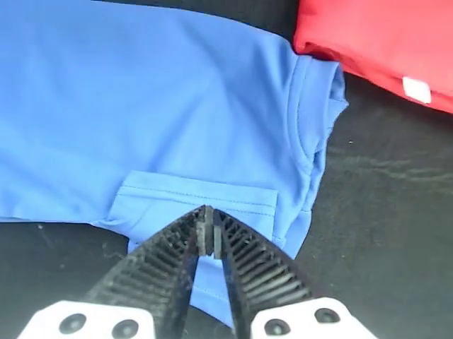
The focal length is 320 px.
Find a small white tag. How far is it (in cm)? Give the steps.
Pixel: (417, 90)
Endpoints: (402, 84), (430, 95)
Size in the image = √((430 - 402)² + (95 - 84)²) = 30 px
Real size ≈ 1.8 cm
Distance = focal length · real size / size in the image = 320 · 1.8 / 30 = 19.2 cm
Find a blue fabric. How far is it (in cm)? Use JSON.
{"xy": [145, 114], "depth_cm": 22.6}
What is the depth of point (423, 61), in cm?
19.9
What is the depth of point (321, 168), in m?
0.221
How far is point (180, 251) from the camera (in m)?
0.101
